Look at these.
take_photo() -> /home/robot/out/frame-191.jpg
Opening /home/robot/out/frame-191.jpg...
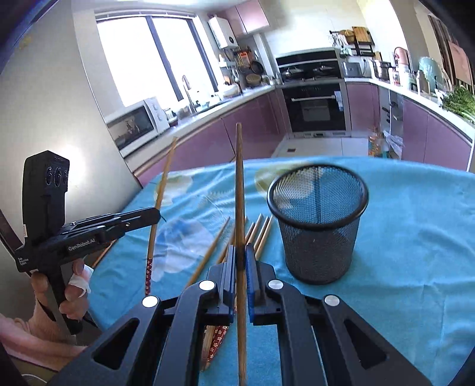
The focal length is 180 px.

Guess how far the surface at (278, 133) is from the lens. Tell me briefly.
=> I'd say 2173 millimeters.
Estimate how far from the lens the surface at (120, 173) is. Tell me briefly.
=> Close to 513 millimeters.
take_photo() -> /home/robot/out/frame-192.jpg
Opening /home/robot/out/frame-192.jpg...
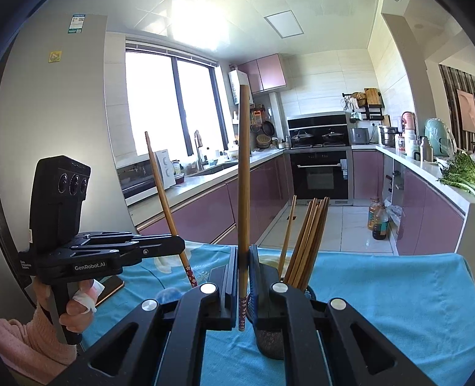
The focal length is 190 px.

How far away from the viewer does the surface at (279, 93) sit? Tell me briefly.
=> About 2680 millimeters.
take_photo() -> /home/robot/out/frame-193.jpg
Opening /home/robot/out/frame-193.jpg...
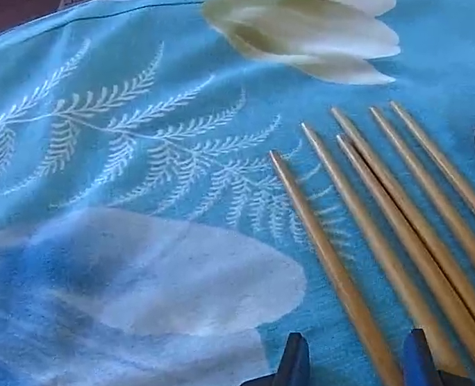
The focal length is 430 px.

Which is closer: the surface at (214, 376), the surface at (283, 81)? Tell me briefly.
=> Pretty sure it's the surface at (214, 376).
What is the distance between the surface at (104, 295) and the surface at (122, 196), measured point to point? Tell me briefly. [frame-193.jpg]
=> 43 millimeters
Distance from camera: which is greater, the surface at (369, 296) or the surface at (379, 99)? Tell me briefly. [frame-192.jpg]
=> The surface at (379, 99) is the more distant one.
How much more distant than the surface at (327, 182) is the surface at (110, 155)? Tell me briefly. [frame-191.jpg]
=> The gap is 300 millimeters.
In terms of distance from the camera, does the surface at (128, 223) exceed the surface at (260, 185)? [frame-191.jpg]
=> No
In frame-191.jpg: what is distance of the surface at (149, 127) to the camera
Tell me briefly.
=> Roughly 874 millimeters from the viewpoint.
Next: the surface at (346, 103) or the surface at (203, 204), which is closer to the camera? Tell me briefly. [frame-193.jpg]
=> It looks like the surface at (203, 204) is nearer.
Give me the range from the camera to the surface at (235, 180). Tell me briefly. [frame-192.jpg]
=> Around 1426 millimeters.
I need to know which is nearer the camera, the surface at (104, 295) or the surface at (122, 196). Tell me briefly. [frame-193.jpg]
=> The surface at (104, 295) is closest.
